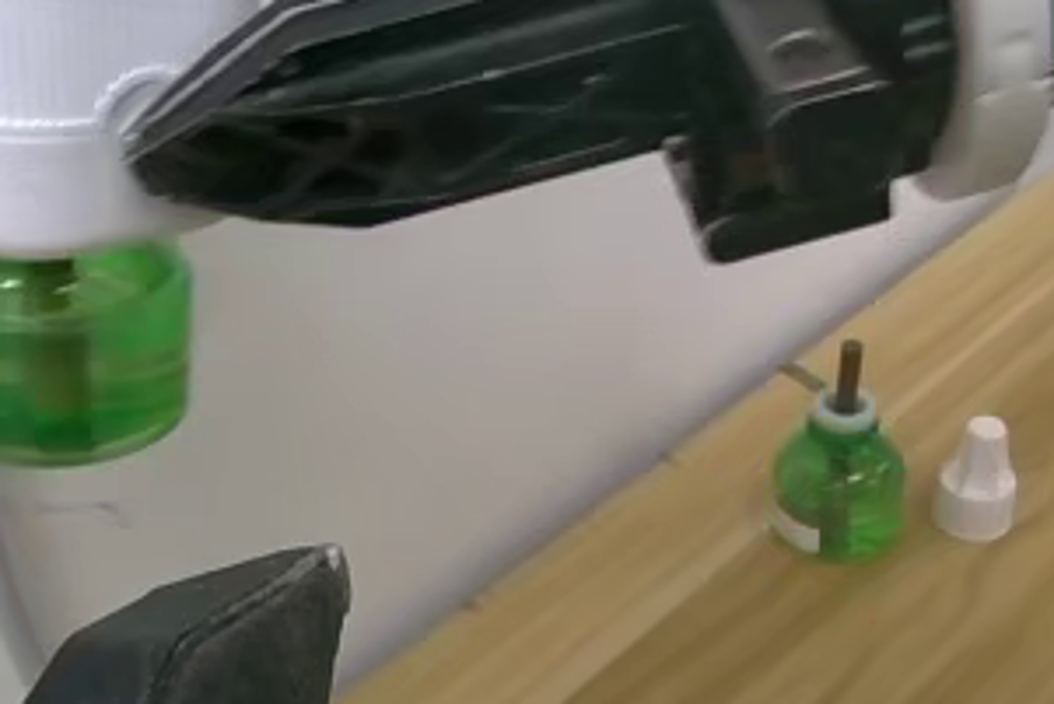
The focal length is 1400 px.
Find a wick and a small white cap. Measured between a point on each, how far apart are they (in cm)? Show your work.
Wick: pixel (838, 485), depth ~ 46.8 cm
Small white cap: pixel (982, 478), depth ~ 48.4 cm
Offset across the image ~ 5.2 cm
Depth offset = 48.4 - 46.8 = 1.6 cm
Straight-line distance = sqrt(offset across the image**2 + depth offset**2) = sqrt(5.2**2 + 1.6**2) = 5.4 cm
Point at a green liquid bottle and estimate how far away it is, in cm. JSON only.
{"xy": [40, 352], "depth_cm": 20.3}
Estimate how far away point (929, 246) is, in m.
0.643
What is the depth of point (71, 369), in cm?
20.6
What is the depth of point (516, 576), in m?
0.486
